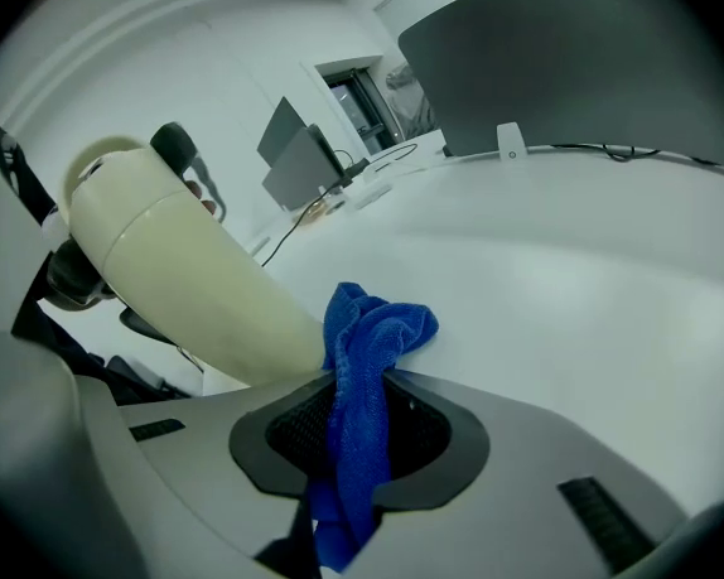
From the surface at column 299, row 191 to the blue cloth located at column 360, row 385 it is 88.6 centimetres.
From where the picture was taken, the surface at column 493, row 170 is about 22.4 centimetres away.
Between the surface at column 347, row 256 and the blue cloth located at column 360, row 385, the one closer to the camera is the blue cloth located at column 360, row 385.
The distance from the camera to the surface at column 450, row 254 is 16.8 centimetres.
